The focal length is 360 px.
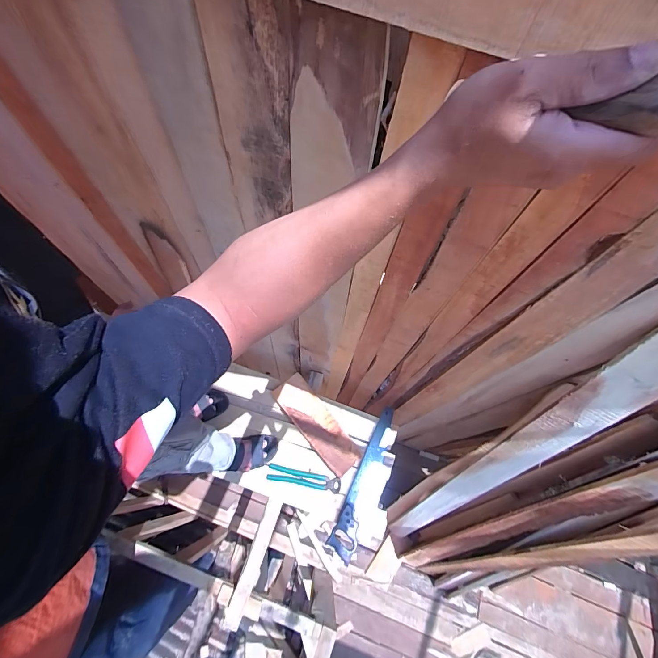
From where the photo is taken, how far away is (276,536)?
6.250ft

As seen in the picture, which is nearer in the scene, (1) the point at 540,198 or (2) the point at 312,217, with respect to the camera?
(2) the point at 312,217

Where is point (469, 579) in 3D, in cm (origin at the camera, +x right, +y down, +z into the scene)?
(59.9, 106.6, 151.3)

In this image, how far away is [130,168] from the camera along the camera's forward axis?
2.218 ft

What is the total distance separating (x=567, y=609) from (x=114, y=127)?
2612 mm

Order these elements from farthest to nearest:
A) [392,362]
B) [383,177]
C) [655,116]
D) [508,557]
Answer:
[508,557]
[392,362]
[383,177]
[655,116]

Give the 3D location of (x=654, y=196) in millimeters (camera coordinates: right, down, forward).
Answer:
(342, -140, 374)

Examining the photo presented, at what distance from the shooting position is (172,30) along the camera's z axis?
1.328 feet

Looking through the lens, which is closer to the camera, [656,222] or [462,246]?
[656,222]

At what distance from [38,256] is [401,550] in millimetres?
1913

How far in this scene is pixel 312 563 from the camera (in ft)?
5.78

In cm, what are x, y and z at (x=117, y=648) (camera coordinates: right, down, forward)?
(-57.1, 86.1, 95.7)

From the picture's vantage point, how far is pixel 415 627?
167.9cm

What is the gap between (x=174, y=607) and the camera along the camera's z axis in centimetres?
132.4

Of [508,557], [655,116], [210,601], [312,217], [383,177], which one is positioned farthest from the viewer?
[210,601]

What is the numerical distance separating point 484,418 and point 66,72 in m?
1.29

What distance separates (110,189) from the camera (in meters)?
0.76

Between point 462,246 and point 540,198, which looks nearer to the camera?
point 540,198

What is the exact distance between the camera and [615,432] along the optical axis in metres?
0.80

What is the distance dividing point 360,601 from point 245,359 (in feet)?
4.27

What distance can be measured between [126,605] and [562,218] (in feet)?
4.71

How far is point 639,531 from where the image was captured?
2.590 ft

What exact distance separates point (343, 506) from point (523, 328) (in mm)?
814
